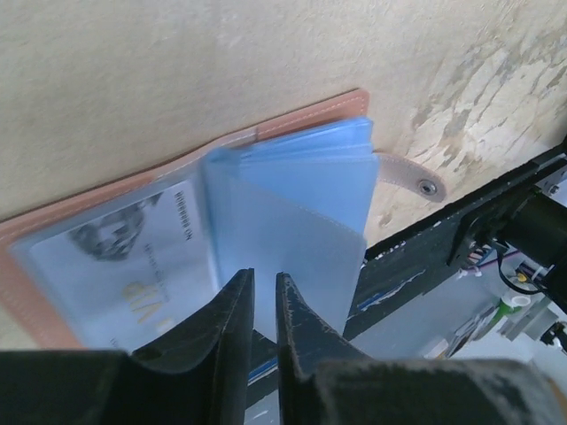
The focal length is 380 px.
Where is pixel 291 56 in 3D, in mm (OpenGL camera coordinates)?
(3, 56, -138)

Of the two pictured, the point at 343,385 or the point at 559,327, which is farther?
the point at 559,327

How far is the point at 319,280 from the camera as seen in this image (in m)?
0.15

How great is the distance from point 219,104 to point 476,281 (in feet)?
1.74

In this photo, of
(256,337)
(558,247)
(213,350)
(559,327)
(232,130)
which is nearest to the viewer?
(213,350)

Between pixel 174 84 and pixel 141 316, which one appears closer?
pixel 174 84

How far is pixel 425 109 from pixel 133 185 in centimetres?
16.2

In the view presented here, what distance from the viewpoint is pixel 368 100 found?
0.567 ft

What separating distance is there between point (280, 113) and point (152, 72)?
0.05 m

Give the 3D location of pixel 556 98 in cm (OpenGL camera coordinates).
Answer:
(23.6, 9.8, -32.5)

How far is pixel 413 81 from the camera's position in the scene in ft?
0.62

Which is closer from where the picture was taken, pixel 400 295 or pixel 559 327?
pixel 400 295

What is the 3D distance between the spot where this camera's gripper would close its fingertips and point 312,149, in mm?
55

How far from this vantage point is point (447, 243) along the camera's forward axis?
1.204 ft

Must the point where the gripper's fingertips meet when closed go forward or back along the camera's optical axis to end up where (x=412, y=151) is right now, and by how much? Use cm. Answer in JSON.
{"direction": "forward", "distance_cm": 8.4}

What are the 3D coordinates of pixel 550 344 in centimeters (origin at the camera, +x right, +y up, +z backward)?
(90.4, -44.8, -126.7)

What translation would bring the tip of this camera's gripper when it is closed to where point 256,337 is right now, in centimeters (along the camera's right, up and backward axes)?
(-1.0, -5.6, -10.0)

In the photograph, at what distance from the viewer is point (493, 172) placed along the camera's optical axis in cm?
34.3

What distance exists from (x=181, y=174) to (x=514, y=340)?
157.8 centimetres

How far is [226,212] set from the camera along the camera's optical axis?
149mm

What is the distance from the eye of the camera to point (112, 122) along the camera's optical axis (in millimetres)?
114

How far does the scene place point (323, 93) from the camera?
15.8 cm

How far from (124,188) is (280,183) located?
5.9 cm

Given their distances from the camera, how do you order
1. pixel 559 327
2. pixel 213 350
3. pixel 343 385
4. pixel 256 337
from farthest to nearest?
pixel 559 327 > pixel 256 337 > pixel 213 350 > pixel 343 385

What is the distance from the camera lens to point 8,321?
0.13m

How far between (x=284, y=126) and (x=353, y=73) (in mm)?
39

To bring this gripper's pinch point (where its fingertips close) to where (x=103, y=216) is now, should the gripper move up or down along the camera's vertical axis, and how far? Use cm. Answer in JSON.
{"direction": "up", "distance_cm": 2.4}
